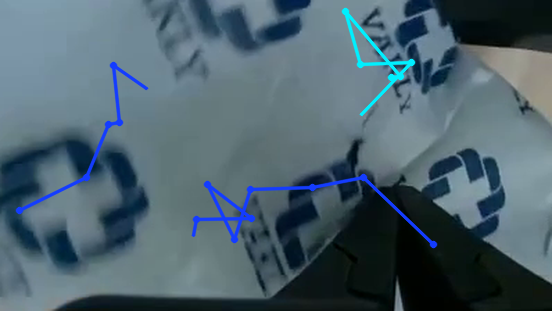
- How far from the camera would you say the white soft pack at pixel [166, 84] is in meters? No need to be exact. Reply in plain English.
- Its depth is about 0.10 meters.
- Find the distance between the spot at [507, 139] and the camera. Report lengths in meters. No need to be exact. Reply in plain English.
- Close to 0.11 meters.
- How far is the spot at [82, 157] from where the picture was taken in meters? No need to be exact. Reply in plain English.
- Its depth is about 0.10 meters.
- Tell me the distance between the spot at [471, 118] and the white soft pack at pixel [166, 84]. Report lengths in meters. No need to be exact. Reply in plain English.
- Around 0.07 meters.
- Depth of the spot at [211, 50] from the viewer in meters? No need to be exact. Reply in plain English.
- Maybe 0.10 meters.
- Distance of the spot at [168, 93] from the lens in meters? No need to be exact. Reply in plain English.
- The depth is 0.10 meters.
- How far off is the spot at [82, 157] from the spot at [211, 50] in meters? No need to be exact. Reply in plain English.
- Around 0.03 meters.
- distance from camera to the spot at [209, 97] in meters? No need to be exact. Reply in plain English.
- The depth is 0.10 meters.
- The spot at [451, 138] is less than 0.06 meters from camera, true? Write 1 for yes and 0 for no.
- 0
